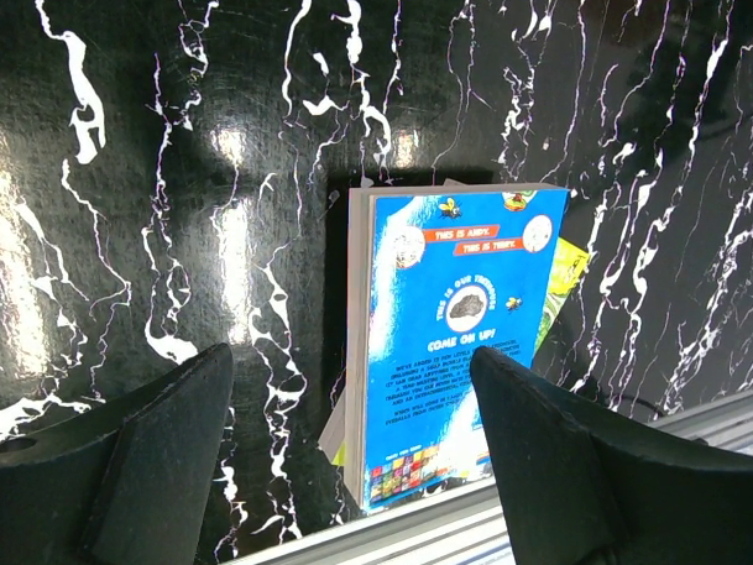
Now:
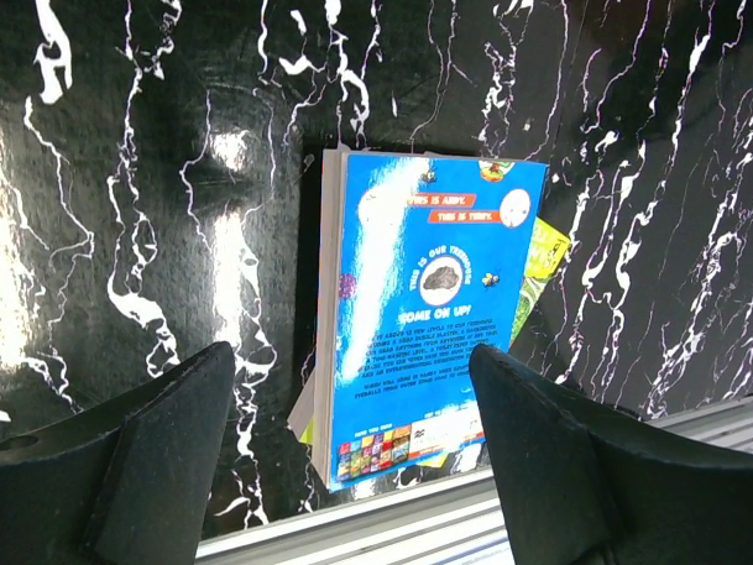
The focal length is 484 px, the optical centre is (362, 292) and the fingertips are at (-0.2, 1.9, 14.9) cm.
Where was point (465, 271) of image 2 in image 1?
[489, 297]
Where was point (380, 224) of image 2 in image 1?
[408, 260]
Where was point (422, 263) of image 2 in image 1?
[448, 294]
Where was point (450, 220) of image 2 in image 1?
[475, 251]
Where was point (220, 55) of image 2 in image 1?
[246, 102]
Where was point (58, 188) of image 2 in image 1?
[96, 242]
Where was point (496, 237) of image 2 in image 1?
[519, 263]
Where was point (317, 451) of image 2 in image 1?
[349, 472]
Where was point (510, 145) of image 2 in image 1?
[529, 165]
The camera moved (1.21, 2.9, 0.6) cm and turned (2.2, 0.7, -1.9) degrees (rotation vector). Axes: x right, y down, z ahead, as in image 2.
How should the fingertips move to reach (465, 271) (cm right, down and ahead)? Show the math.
Match in image 1: (489, 297)
Lens distortion: small
Without the rotation = (489, 297) rotated by (-2.2, -0.7, 1.9) degrees = (482, 320)
Parallax in y = 320 - 271 = 49 px
Pixels from centre = 320 - 292 = 28 px
Depth = (focal length × move down - pixels from centre × move ahead) / parallax = (484 × 2.9 - 28 × 0.6) / 49 = (1403.6 - 16.8) / 49 = 1386.8 / 49 = 28.3 cm
Right of the camera = (x - centre x) × depth / focal length = (465 - 362) × 28.3 / 484 = 6.0 cm
Down from the camera = (y - centre y) × depth / focal length = (271 - 292) × 28.3 / 484 = -1.2 cm
From the fingertips = (right, down, depth) - fingertips = (6.0, -1.2, 28.3) - (-0.2, 1.9, 14.9) = (6.2, -3.1, 13.4) cm
Is that point where the fingertips would close? no
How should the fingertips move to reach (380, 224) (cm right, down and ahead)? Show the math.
Match in image 1: (408, 260)
Lens distortion: small
Without the rotation = (408, 260) rotated by (-2.2, -0.7, 1.9) degrees = (403, 280)
Parallax in y = 280 - 224 = 56 px
Pixels from centre = 280 - 292 = -12 px
Depth = (focal length × move down - pixels from centre × move ahead) / parallax = (484 × 2.9 - (-12) × 0.6) / 56 = (1403.6 - (-7.2)) / 56 = 1410.8 / 56 = 25.2 cm
Right of the camera = (x - centre x) × depth / focal length = (380 - 362) × 25.2 / 484 = 0.9 cm
Down from the camera = (y - centre y) × depth / focal length = (224 - 292) × 25.2 / 484 = -3.5 cm
From the fingertips = (right, down, depth) - fingertips = (0.9, -3.5, 25.2) - (-0.2, 1.9, 14.9) = (1.1, -5.4, 10.3) cm
Is that point where the fingertips would close? no
